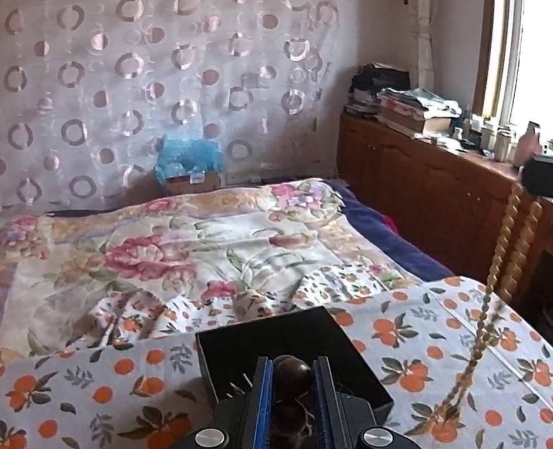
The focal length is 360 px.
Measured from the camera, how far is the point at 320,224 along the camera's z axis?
1296 mm

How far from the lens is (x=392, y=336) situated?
38.4cm

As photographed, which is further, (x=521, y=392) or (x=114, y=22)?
(x=114, y=22)

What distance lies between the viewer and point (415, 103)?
65.02 inches

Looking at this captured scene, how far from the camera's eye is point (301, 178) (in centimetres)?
226.4

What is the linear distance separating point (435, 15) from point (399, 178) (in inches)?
43.42

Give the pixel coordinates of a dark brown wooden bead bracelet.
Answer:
[291,394]

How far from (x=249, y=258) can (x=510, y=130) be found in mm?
1443

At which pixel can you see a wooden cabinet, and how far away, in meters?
(440, 190), 1.597 meters

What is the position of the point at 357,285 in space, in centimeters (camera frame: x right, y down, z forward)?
(21.4, 16.0, 93.7)

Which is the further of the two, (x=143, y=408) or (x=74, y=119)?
(x=74, y=119)

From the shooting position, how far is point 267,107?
2067 millimetres

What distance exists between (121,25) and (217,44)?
1.776 feet

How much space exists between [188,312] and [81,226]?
0.689 metres

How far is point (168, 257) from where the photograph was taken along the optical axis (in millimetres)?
1056

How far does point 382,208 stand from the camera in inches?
79.41

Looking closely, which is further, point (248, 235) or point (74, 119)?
point (74, 119)

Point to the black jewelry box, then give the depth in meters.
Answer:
[287,342], 0.335 meters

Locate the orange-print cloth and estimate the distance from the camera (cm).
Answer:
(528, 391), 30.1 cm

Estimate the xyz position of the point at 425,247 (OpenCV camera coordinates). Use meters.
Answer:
(0.754, 0.103, 1.722)

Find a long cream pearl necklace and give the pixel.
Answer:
(493, 273)

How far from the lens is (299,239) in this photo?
1.183 metres
